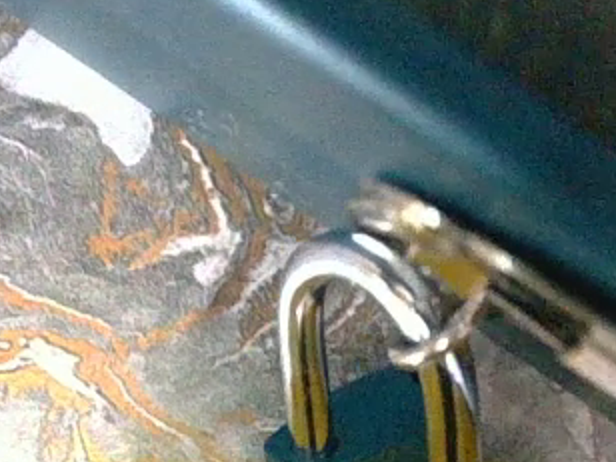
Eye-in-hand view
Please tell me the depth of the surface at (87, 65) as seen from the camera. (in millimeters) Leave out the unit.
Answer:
98
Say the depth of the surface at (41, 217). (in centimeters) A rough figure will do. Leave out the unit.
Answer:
10
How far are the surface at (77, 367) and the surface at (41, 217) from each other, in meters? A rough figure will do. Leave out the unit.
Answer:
0.02
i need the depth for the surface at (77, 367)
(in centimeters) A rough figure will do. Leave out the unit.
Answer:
10
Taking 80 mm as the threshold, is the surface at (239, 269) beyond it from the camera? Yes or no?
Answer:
yes
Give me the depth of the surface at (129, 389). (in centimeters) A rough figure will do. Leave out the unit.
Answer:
10
